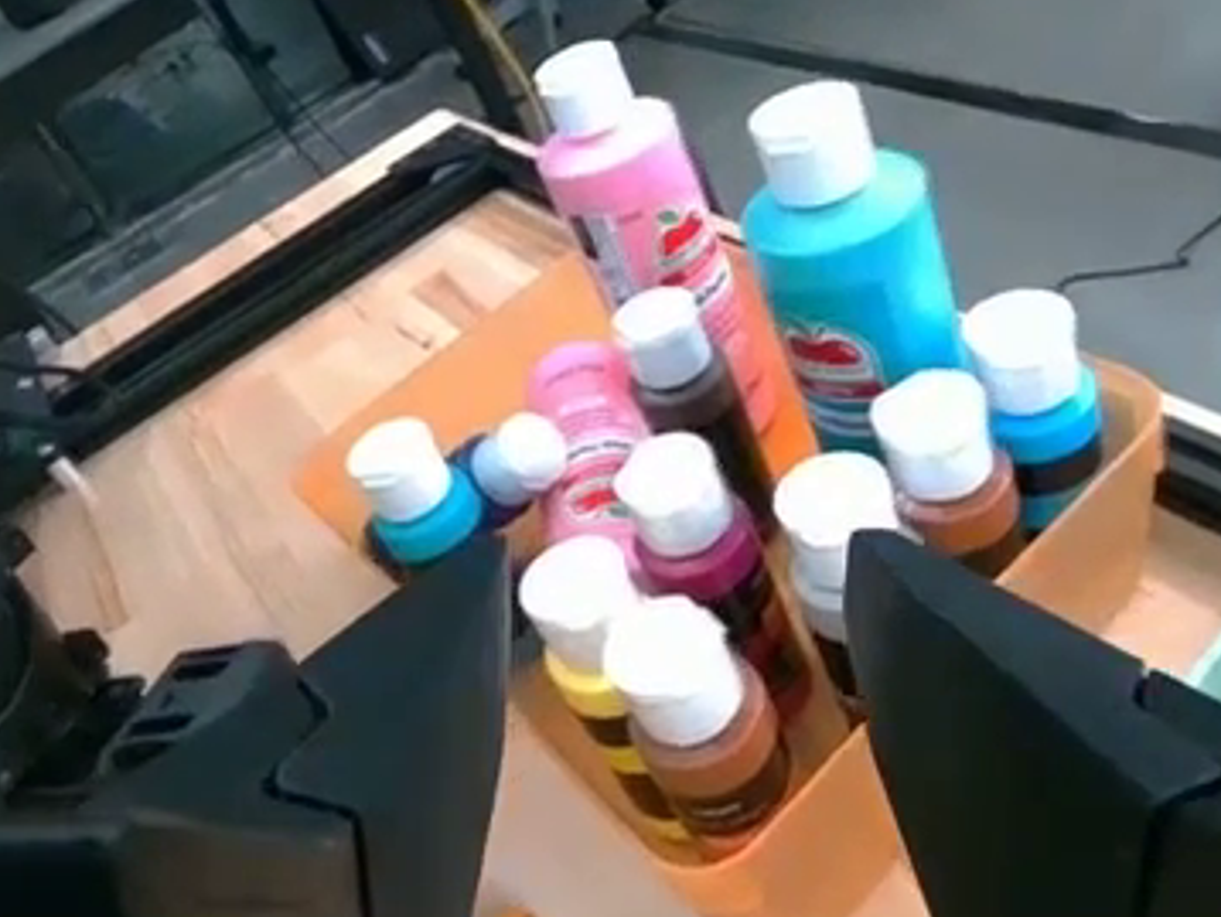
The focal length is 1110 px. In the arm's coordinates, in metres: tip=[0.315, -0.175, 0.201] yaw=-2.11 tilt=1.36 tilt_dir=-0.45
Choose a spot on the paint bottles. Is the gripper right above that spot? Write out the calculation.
Paint bottles: at (724, 506)
Going straight down, the gripper lands: below the picture
Offset right in the picture ≈ -0.021 m
Offset up in the picture ≈ 0.146 m
Picture right, in the arm's axes = (cos(yaw), sin(yaw)) = (cos(-2.11), sin(-2.11)) = (-0.513, -0.858)
Picture up, in the arm's axes = (-sin(yaw), cos(yaw)) = (0.858, -0.513)
Move = offset right × picture right + offset up × picture up = -0.021 × (-0.513, -0.858) + 0.146 × (0.858, -0.513) = (0.136, -0.057) m
Goal = tip + move = (0.315, -0.175) + (0.136, -0.057) = (0.451, -0.232) m
Distance to move = √(0.136² + (-0.057)²) = 0.147 m
Lined up (within 0.02 m)? 0.147 ≥ 0.02, so no
